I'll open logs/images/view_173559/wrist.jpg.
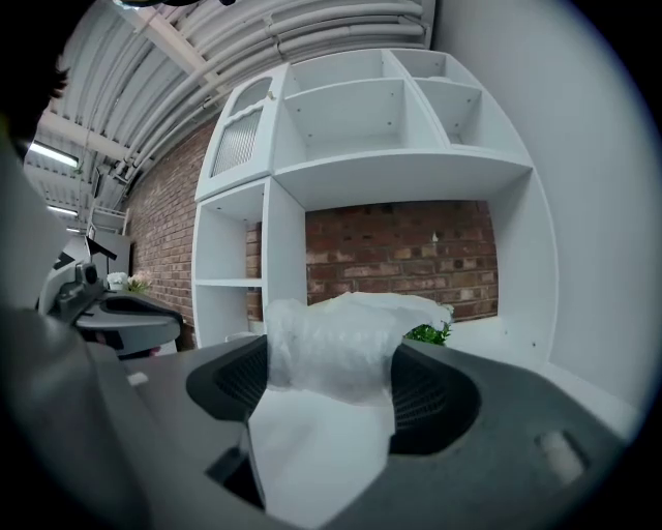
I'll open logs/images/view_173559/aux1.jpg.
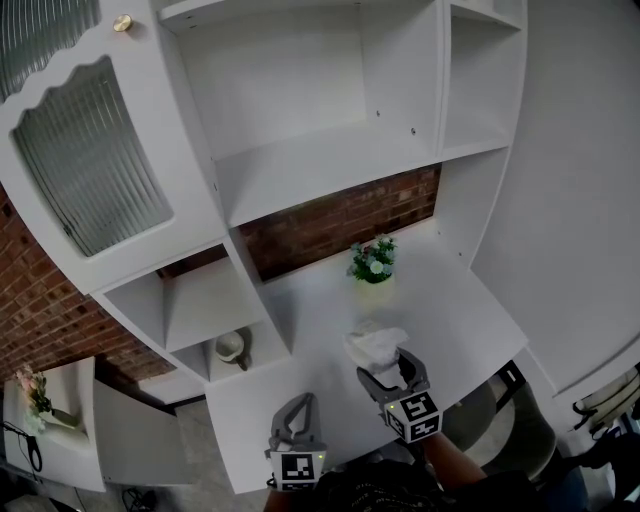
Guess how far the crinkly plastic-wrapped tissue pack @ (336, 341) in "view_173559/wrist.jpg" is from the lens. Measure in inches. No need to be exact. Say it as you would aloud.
three inches
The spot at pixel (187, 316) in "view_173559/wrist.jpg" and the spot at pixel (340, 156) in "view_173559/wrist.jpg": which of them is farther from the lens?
the spot at pixel (187, 316) in "view_173559/wrist.jpg"
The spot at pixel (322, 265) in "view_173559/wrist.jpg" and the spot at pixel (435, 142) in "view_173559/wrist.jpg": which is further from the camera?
the spot at pixel (322, 265) in "view_173559/wrist.jpg"
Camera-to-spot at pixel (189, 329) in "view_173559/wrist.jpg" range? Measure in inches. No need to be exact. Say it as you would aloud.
thirty-one inches
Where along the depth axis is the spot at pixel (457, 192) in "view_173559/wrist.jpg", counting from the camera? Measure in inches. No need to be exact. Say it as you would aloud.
fifteen inches
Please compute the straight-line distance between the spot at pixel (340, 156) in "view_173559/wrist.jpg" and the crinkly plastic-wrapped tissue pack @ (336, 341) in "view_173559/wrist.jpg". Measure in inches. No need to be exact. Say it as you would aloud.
thirteen inches
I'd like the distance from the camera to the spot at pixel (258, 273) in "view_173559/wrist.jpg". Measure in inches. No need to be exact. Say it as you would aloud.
twenty-seven inches
